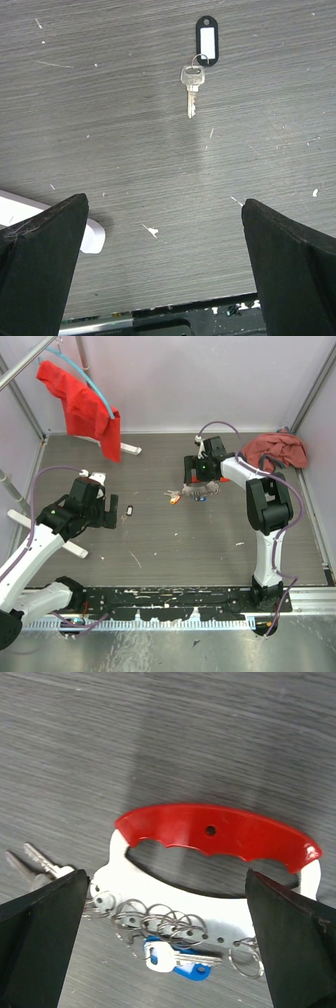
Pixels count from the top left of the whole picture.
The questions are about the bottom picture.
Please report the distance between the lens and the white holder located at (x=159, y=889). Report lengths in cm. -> ~17.6 centimetres
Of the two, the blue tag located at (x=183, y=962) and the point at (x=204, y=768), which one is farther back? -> The blue tag located at (x=183, y=962)
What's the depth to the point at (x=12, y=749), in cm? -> ~17.9 centimetres
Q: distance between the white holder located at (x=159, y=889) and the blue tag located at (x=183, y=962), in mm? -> ~56 millimetres
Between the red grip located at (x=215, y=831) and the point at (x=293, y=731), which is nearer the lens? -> The point at (x=293, y=731)
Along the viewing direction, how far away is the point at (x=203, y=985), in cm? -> ~18.9 centimetres
